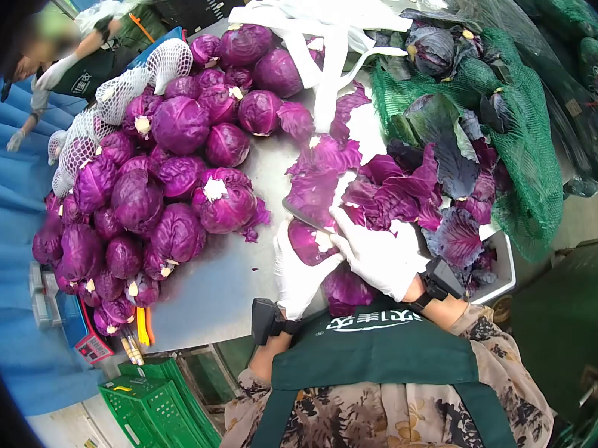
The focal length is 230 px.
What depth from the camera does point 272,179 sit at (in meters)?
0.48

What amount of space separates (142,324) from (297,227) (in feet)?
1.65

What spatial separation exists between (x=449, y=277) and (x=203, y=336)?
0.50 m

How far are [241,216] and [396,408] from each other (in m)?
0.36

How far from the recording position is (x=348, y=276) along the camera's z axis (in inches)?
15.10

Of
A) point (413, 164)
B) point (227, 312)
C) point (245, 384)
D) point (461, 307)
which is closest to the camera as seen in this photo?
point (461, 307)

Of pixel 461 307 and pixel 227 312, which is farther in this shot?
pixel 227 312

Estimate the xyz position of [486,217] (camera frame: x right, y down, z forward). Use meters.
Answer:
(0.383, -0.015, 0.356)

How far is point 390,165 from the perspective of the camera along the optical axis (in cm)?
37.2

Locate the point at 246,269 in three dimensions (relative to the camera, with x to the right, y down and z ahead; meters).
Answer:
(-0.107, 0.093, 0.454)

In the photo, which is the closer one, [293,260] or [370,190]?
[293,260]

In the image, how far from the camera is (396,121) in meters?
0.38

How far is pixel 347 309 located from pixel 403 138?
0.33 metres

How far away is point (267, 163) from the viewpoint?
19.12 inches

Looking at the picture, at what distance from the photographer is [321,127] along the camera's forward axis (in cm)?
45.6

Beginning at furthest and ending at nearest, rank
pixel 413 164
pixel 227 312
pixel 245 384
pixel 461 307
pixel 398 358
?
pixel 227 312 > pixel 413 164 > pixel 245 384 > pixel 461 307 > pixel 398 358

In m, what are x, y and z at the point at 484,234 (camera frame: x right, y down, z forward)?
(0.404, 0.022, 0.381)

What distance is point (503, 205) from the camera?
36.4 cm

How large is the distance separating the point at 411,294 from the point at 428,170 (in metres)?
0.21

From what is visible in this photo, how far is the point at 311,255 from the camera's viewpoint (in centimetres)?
34.3

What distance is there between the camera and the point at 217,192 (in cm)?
36.1

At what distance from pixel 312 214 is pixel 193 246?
237 millimetres

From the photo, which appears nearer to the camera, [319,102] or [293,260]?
[293,260]
